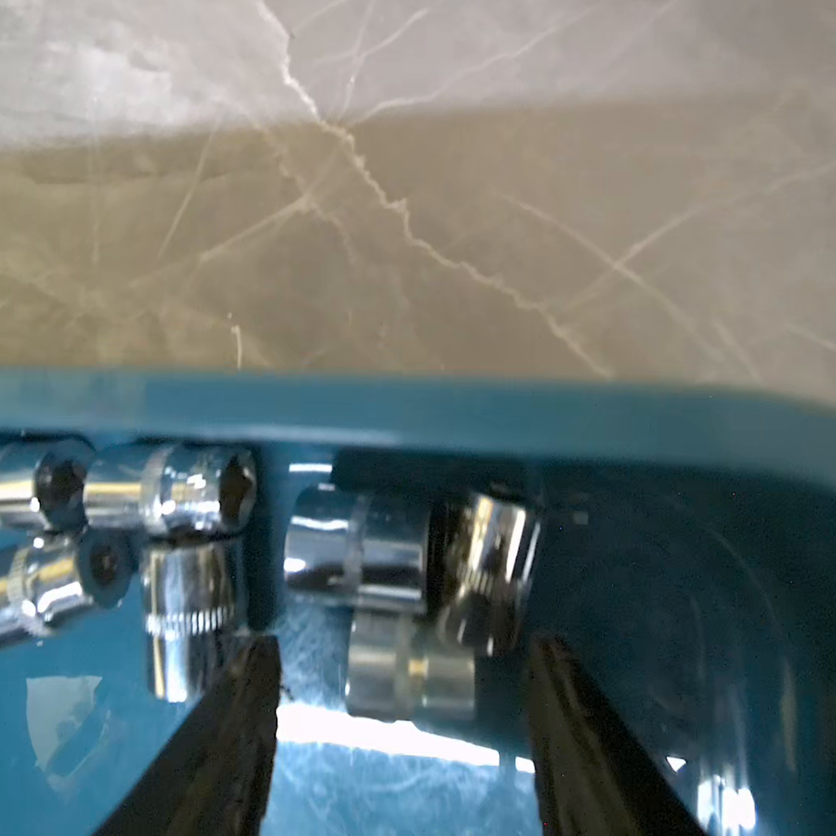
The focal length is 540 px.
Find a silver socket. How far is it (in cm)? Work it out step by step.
Position in the image: (166, 492)
Opposite edges: (84, 491), (255, 491)
Span in the image = 255 - 84 = 171 px
Actual span ~ 3.3 cm
Distance = focal length * actual span / span in the image = 540 * 3.3 / 171 = 10.4 cm
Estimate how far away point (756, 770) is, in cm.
9.7
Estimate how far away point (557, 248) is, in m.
0.109
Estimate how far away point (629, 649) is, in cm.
10.2
